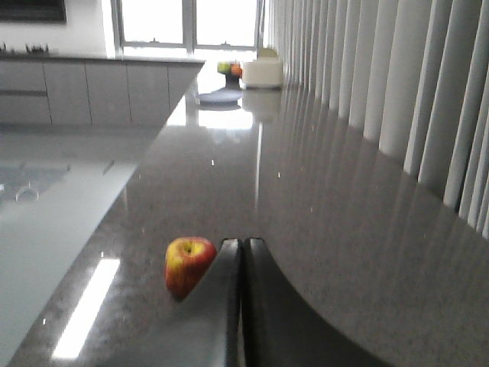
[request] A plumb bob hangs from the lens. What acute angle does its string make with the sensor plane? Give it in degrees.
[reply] 23
